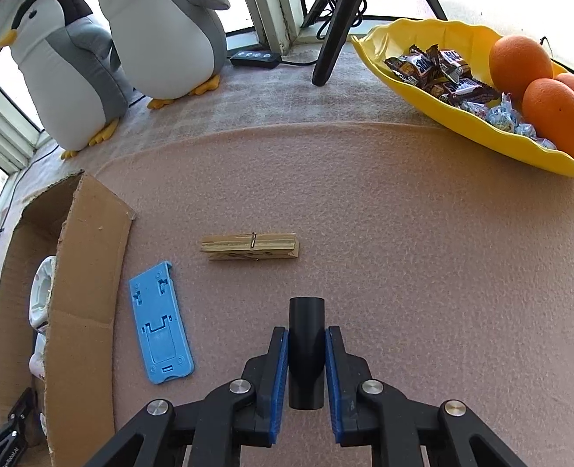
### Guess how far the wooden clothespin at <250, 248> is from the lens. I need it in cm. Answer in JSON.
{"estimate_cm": 15.6}

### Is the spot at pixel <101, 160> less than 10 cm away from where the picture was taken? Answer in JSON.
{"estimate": false}

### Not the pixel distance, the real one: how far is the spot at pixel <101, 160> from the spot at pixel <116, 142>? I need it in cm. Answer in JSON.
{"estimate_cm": 3.2}

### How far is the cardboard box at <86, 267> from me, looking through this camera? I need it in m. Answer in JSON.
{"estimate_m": 0.147}

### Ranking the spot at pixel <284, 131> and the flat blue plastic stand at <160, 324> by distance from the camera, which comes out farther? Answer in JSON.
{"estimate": "spot at pixel <284, 131>"}

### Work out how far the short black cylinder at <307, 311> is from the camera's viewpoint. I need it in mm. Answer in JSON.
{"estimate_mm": 110}

